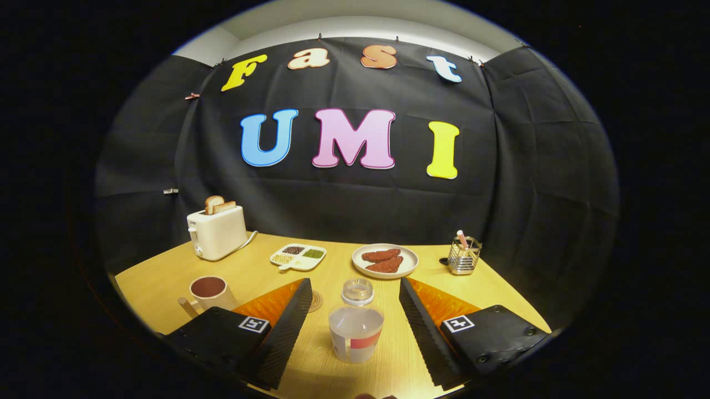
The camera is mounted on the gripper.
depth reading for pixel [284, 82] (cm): 64.9
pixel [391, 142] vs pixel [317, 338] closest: pixel [317, 338]
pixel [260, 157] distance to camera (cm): 71.7
